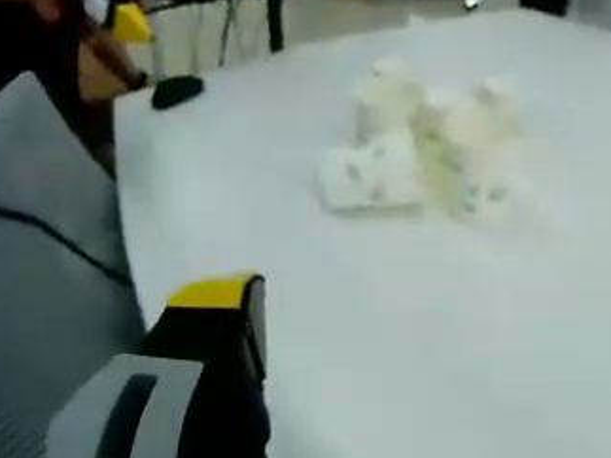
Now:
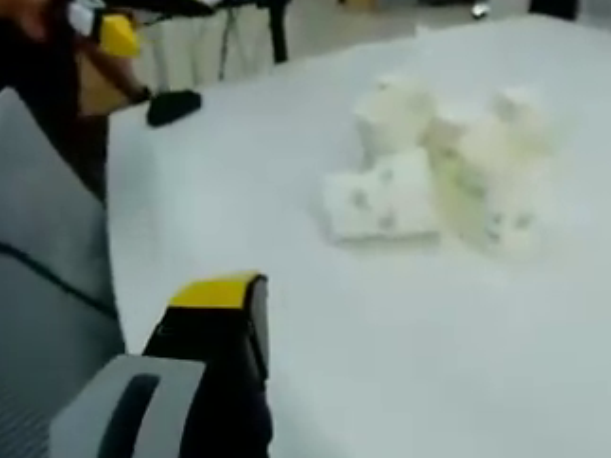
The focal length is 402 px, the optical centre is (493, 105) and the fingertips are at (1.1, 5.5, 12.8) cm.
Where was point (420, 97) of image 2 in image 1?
[411, 85]
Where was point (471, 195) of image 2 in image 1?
[452, 171]
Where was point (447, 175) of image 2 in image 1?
[432, 153]
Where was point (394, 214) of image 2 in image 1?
[383, 187]
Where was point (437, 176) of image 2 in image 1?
[423, 154]
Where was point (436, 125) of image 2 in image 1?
[423, 111]
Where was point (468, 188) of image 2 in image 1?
[451, 165]
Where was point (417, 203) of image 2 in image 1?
[404, 178]
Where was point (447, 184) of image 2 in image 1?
[432, 161]
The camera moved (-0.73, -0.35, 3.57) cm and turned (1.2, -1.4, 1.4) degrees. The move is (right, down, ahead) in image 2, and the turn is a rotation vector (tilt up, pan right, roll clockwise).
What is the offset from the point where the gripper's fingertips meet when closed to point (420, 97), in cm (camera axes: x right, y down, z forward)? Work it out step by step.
Same point in image 1: (411, 85)
Lens distortion: small
Corrected for the turn = (411, 85) rotated by (-1.2, 1.4, -1.4) degrees = (421, 95)
Disparity in y = 95 - 97 = -2 px, too small to triangulate
Estimated depth ≈ 36.7 cm
Right of the camera = (x - centre x) * depth / focal length = (420 - 493) * 36.7 / 402 = -6.7 cm
Down from the camera = (y - centre y) * depth / focal length = (97 - 105) * 36.7 / 402 = -0.7 cm
Offset = (right, down, depth) - fingertips = (-6.7, -0.7, 36.7) - (1.1, 5.5, 12.8) = (-7.8, -6.2, 23.9) cm
Is that point where the fingertips would close? no
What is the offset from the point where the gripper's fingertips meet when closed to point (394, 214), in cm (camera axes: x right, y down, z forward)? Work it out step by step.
Same point in image 1: (383, 187)
Lens distortion: too large to triangulate
Estimated depth ≈ 27.7 cm
Right of the camera ≈ -7.2 cm
Down from the camera ≈ 7.9 cm
Offset = (right, down, depth) - fingertips = (-7.2, 7.9, 27.7) - (1.1, 5.5, 12.8) = (-8.3, 2.4, 14.9) cm
Is that point where the fingertips would close? no
